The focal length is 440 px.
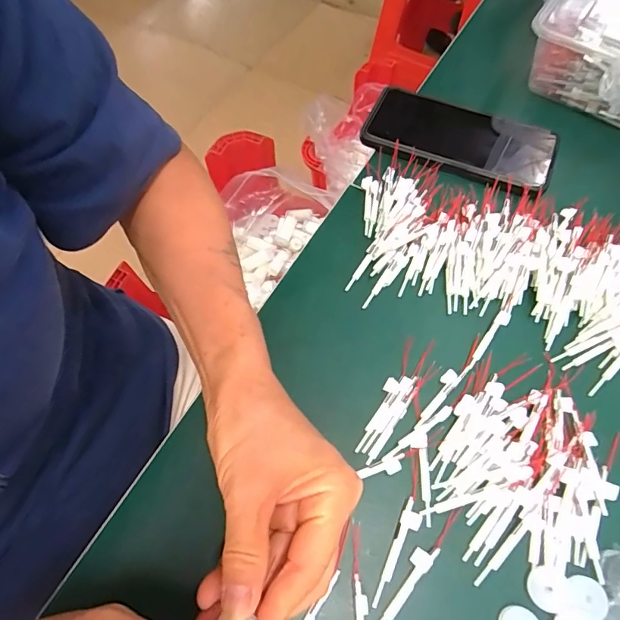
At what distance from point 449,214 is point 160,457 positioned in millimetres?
273

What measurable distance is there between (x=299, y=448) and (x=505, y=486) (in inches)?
5.21

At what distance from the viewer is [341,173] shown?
844 mm

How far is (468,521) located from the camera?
0.256 m

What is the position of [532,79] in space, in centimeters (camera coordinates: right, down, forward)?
(22.4, -23.2, 44.3)

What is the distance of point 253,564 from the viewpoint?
19.5cm

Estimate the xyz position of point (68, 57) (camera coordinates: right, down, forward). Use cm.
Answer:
(-12.5, -13.1, 22.7)

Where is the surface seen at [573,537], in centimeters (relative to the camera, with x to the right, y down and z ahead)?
(15.0, 12.9, 25.0)

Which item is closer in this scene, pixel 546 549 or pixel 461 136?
pixel 546 549

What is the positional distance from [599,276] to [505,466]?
0.157 m

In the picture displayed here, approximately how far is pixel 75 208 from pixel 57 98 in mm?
63

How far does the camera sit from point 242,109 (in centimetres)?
159.9

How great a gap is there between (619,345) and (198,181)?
0.319 m

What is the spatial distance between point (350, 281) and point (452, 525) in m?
0.173

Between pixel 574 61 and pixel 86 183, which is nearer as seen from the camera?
pixel 86 183

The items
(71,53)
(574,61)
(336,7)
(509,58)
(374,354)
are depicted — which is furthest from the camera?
(336,7)

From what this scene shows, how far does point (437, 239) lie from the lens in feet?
1.101

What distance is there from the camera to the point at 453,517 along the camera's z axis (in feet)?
0.837

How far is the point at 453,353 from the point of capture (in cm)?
29.9

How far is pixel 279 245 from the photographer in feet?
2.345

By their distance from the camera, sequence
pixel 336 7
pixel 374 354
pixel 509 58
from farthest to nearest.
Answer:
1. pixel 336 7
2. pixel 509 58
3. pixel 374 354

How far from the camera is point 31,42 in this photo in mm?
201

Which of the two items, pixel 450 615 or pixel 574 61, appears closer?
pixel 450 615
